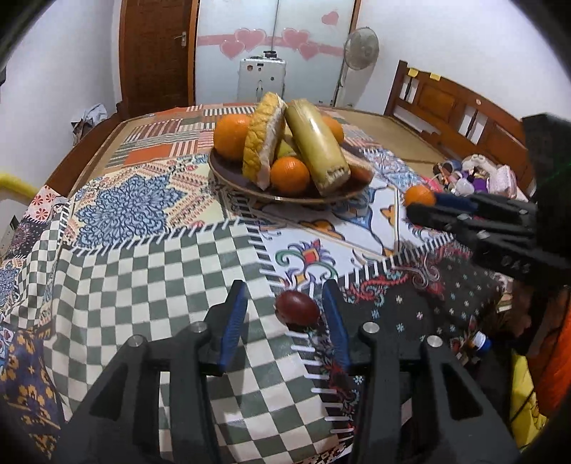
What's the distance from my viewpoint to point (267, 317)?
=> about 133 millimetres
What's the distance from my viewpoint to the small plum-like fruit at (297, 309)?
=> about 122 millimetres
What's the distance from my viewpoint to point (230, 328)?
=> about 79 millimetres
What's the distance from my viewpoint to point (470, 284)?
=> about 164 millimetres
